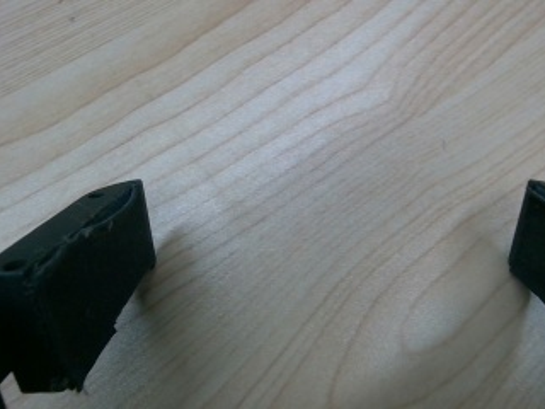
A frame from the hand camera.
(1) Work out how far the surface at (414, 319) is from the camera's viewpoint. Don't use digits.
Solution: Eighty-eight millimetres.
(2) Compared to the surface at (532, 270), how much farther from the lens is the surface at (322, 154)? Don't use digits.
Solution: Thirty-one millimetres.
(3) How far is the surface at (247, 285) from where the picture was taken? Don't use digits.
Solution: Ninety-five millimetres.
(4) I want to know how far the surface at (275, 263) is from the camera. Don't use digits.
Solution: Ninety-six millimetres.
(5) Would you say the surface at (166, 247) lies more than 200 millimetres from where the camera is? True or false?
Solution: False.
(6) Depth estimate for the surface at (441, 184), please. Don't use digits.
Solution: One hundred millimetres.
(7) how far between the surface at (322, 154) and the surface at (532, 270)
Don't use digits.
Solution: Sixty millimetres.
